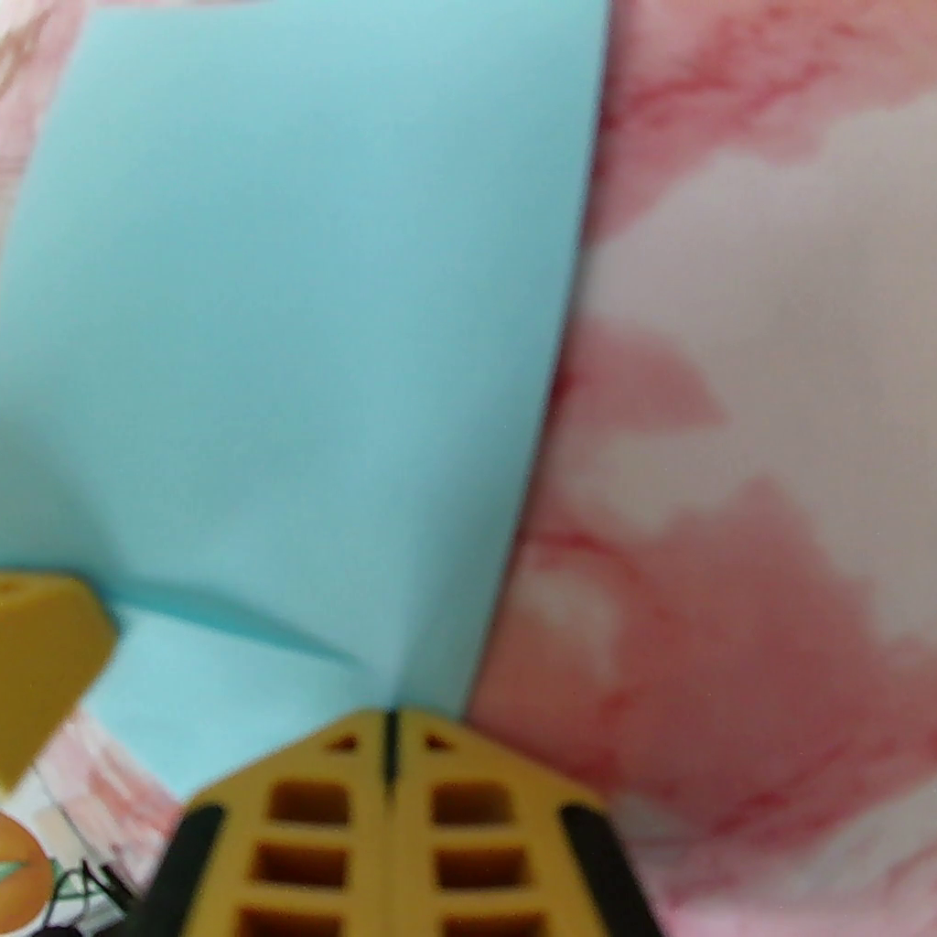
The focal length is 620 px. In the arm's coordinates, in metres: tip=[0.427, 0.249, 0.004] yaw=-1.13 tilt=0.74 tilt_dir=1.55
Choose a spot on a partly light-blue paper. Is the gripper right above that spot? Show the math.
Partly light-blue paper: at (284, 285)
Going straight down, the gripper lands at: (427, 742)
Error right in the image ≈ -0.012 m
Error up in the image ≈ 0.072 m
Image right, in the arm's axes = (cos(yaw), sin(yaw)) = (cos(-1.13), sin(-1.13)) = (0.427, -0.904)
Image up, in the arm's axes = (-sin(yaw), cos(yaw)) = (0.904, 0.427)
Move = error right · image right + error up · image up = -0.012 · (0.427, -0.904) + 0.072 · (0.904, 0.427) = (0.060, 0.042) m
New position = tip + move = (0.427, 0.249) + (0.060, 0.042) = (0.487, 0.291) m
Length of the move = √(0.060² + 0.042²) = 0.073 m
Lined up (within 0.02 m)? 0.073 ≥ 0.02, so no
